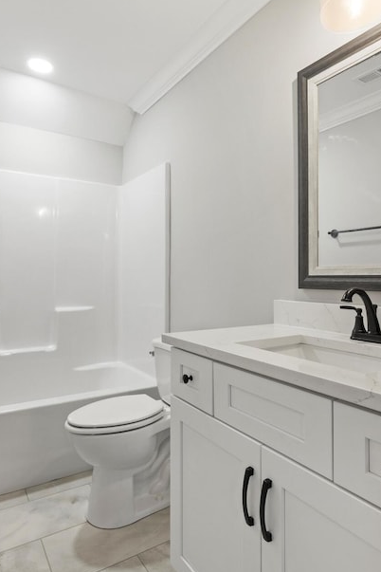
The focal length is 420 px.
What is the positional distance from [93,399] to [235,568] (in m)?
1.50

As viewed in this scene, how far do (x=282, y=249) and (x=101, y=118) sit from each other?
6.71 feet

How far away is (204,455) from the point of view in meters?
1.35

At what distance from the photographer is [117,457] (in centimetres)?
200

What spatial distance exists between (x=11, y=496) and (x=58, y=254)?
5.15 feet

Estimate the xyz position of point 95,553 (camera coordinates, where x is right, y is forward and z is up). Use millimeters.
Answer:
(-383, 1861, -1062)

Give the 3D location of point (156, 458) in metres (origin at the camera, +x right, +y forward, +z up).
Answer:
(-0.16, 2.21, -0.83)

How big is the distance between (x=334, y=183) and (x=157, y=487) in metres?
1.65

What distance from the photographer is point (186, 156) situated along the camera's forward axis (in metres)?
2.48

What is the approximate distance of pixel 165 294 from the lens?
271cm

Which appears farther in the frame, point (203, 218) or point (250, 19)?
point (203, 218)

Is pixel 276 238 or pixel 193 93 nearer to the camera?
pixel 276 238

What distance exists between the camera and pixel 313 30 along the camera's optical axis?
1.58 metres

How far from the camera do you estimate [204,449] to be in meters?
1.35

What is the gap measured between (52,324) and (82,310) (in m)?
0.24

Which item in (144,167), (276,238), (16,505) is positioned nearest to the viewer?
(276,238)

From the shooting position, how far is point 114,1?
1.94 meters

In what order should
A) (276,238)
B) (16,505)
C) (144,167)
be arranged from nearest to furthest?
(276,238)
(16,505)
(144,167)

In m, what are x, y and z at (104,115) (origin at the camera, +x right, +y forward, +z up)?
(-0.66, 3.12, 1.32)

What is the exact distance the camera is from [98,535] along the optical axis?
6.51 feet

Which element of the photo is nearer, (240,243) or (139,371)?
(240,243)

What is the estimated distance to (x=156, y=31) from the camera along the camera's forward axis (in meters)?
2.20

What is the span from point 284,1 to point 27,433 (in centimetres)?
247
